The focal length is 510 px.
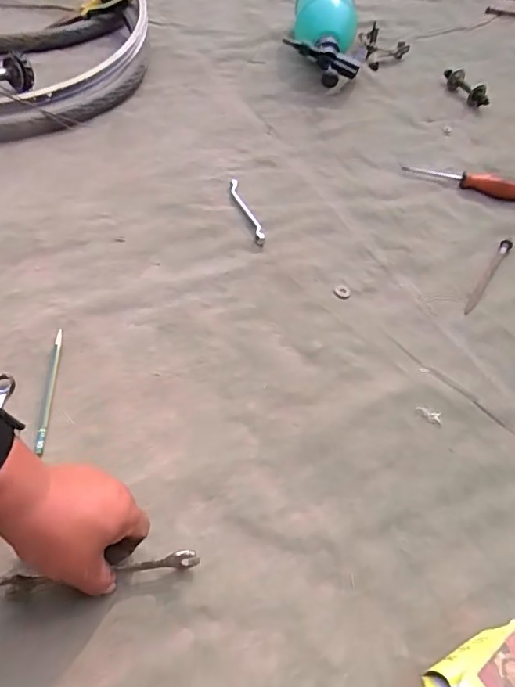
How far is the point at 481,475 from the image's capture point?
1.701 feet

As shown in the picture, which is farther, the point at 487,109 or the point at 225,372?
the point at 487,109

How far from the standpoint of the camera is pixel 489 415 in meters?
0.57

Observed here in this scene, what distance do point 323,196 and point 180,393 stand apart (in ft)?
1.30

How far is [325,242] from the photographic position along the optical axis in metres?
0.71

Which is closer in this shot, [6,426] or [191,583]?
[6,426]

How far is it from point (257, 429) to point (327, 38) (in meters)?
0.73

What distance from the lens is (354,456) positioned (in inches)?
20.48

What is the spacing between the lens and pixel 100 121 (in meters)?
0.84

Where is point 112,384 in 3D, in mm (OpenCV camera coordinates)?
(-157, 44, 557)

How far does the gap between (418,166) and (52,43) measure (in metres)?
0.74

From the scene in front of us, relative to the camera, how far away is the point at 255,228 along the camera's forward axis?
71.6cm

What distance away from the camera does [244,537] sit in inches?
18.42

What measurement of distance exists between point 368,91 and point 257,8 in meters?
0.37

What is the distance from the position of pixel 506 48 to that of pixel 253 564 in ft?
3.63

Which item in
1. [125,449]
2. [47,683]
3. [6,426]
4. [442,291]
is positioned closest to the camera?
[6,426]

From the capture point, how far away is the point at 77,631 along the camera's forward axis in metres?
0.41

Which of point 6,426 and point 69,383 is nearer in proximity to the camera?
point 6,426

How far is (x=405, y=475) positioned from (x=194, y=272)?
352mm

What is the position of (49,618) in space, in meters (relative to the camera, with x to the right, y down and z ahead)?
(-0.169, 0.224, 0.418)

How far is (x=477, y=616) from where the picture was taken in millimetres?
438

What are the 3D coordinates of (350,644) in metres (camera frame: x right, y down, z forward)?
(0.076, 0.247, 0.423)

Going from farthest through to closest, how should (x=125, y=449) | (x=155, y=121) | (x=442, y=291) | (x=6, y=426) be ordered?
(x=155, y=121)
(x=442, y=291)
(x=125, y=449)
(x=6, y=426)
